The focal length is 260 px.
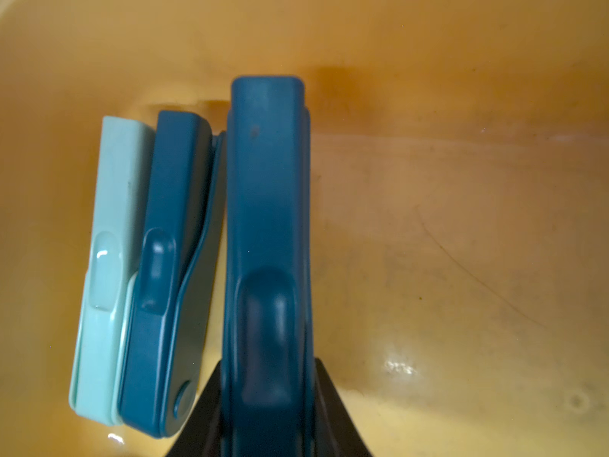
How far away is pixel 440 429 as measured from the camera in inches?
5.14

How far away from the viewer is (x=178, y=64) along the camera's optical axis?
0.10m

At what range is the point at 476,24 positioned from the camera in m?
0.08

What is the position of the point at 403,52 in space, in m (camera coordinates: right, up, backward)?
(0.033, 0.057, -0.093)

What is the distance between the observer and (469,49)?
0.09m

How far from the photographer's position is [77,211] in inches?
4.59

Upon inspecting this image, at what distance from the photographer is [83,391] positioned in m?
0.11

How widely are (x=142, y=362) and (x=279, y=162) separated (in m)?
0.11

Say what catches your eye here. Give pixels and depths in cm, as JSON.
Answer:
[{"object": "pale green pruning pliers", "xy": [109, 257], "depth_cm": 11.0}]

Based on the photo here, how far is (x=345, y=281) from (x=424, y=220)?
46mm

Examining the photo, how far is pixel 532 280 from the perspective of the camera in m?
0.13

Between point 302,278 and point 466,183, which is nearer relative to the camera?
point 302,278

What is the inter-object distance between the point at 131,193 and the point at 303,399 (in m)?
0.10

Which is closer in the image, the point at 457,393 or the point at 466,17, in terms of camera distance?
the point at 466,17

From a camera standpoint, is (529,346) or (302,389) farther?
(529,346)

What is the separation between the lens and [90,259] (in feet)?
0.36

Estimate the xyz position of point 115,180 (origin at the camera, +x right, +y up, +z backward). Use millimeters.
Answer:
(-87, 21, -108)

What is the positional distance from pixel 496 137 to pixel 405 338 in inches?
3.76
